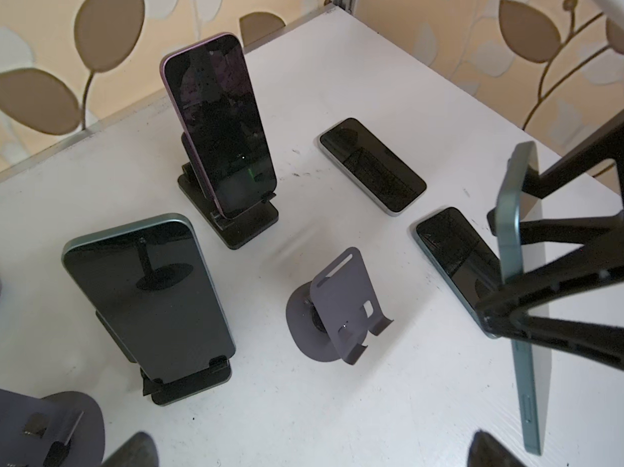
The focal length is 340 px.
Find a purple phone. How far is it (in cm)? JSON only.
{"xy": [203, 71], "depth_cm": 26.8}
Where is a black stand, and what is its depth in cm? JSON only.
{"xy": [5, 450], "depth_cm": 21.7}
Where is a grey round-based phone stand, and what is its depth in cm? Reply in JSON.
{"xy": [333, 312], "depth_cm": 28.0}
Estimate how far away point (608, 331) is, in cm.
12.0
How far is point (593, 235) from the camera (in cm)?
17.2
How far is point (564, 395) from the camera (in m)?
0.341
